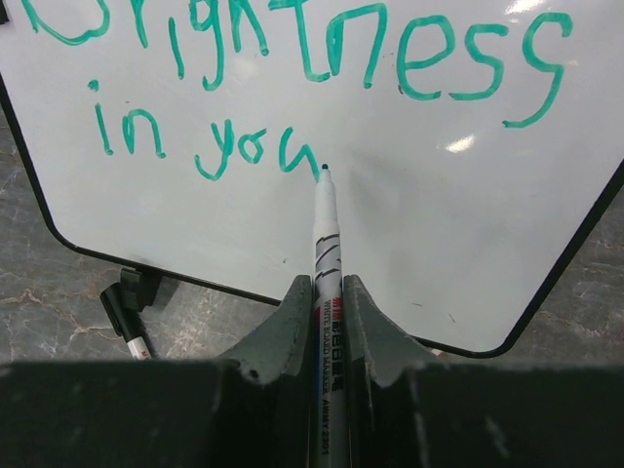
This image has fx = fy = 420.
**How far is the point at 251,315 from where the picture was taken?**
29.0 cm

**Which is closer to where the photo was taken from, the marker near 325,229 or the point at 282,292?**
the marker near 325,229

**Say the depth of the point at 215,71.**
18.9 cm

**Depth order question: does the point at 598,170 come after the point at 307,297 going away from the camera? True or false?**
true

**Estimate depth: the point at 515,27.**
14.9 cm

**the camera and the point at 560,83 less than 34 cm apart? True or false?**
true

